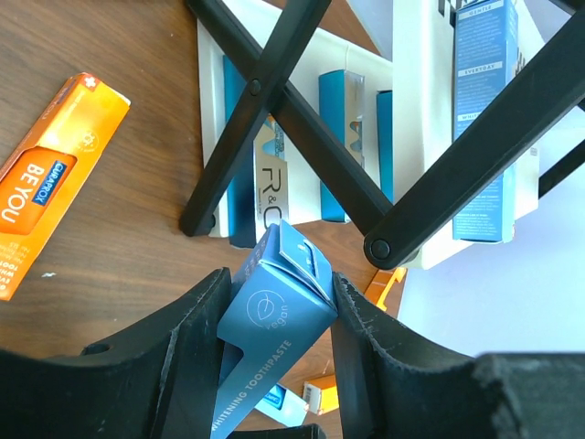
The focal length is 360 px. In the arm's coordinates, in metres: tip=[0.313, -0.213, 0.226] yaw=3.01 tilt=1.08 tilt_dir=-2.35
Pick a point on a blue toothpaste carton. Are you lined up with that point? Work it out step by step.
Blue toothpaste carton: pixel (281, 310)
Spot straight below the gripper: (87, 241)
Gap right in the image ≈ -0.023 m (measured in the arm's xy plane; from this camera angle, the point appears right of the landing spot)
Gap up in the image ≈ -0.002 m
Image right, in the arm's axes = (cos(yaw), sin(yaw)) = (cos(3.01), sin(3.01)) = (-0.991, 0.131)
Image up, in the arm's axes = (-sin(yaw), cos(yaw)) = (-0.131, -0.991)
Move = gap right * image right + gap up * image up = -0.023 * (-0.991, 0.131) + (-0.002) * (-0.131, -0.991) = (0.023, -0.001) m
New position = tip + move = (0.313, -0.213) + (0.023, -0.001) = (0.336, -0.214) m
Distance to move = sqrt(0.023^2 + (-0.001)^2) = 0.023 m
Lined up (within 0.02 m)? 0.023 >= 0.02, so no
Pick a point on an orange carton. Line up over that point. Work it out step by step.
Orange carton: pixel (47, 169)
Spot straight below the gripper: (87, 241)
Gap right in the image ≈ -0.032 m
Gap up in the image ≈ 0.053 m
Image right, in the arm's axes = (cos(yaw), sin(yaw)) = (cos(3.01), sin(3.01)) = (-0.991, 0.131)
Image up, in the arm's axes = (-sin(yaw), cos(yaw)) = (-0.131, -0.991)
Move = gap right * image right + gap up * image up = -0.032 * (-0.991, 0.131) + 0.053 * (-0.131, -0.991) = (0.025, -0.057) m
New position = tip + move = (0.313, -0.213) + (0.025, -0.057) = (0.338, -0.270) m
Distance to move = sqrt(0.025^2 + (-0.057)^2) = 0.062 m
Lined up before moving (within 0.02 m)? 0.062 >= 0.02, so no
